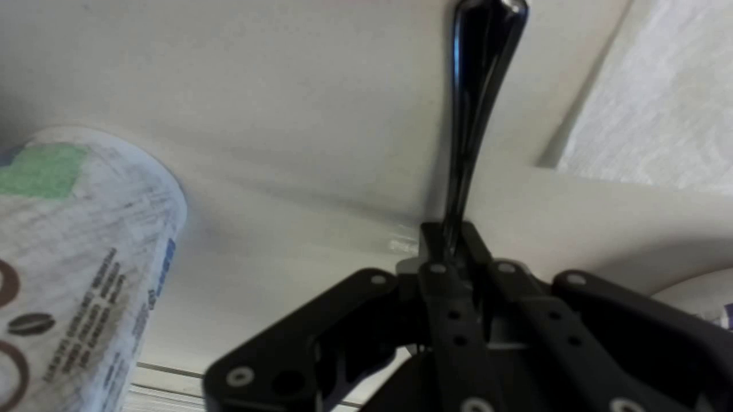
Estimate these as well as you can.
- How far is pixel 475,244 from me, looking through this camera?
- 0.147 metres
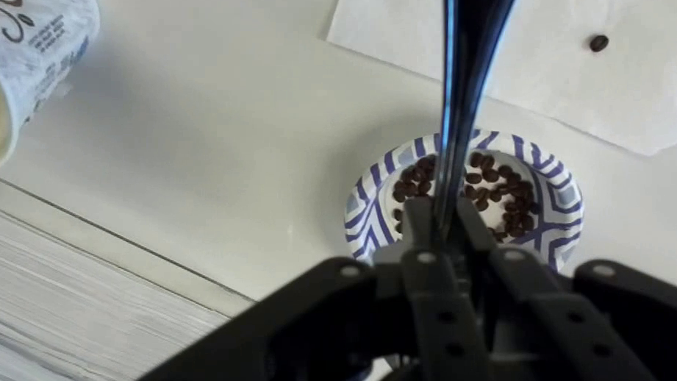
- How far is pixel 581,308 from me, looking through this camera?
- 0.100 metres
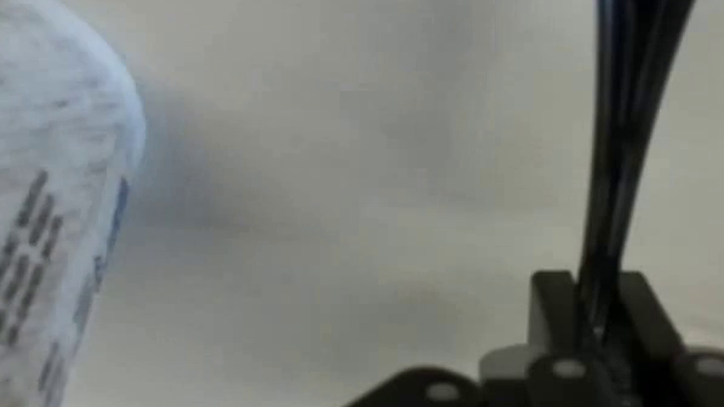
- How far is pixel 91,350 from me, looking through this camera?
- 0.256 metres
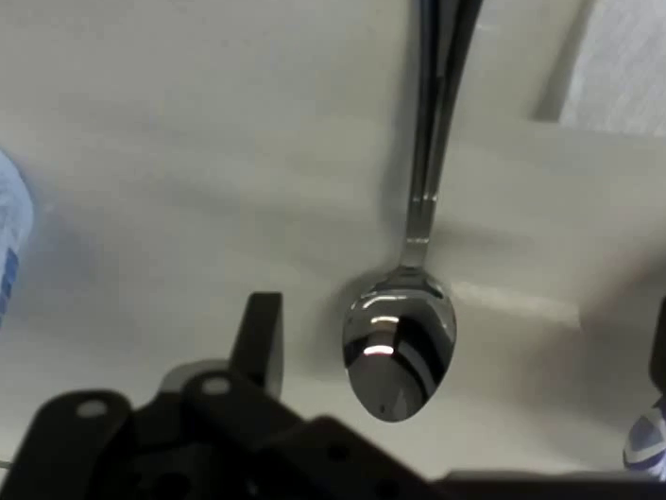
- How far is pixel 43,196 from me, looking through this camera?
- 0.185 metres
